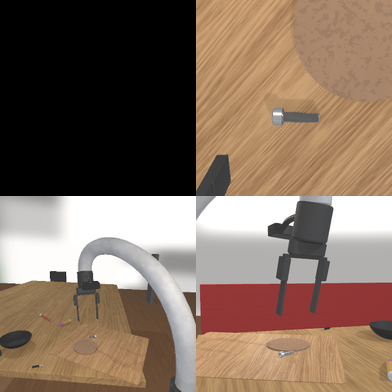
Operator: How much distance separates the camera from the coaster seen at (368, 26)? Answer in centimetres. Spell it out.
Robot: twenty-four centimetres
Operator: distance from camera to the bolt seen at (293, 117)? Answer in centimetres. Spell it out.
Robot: twenty-five centimetres
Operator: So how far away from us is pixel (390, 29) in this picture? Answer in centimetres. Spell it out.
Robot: twenty-four centimetres
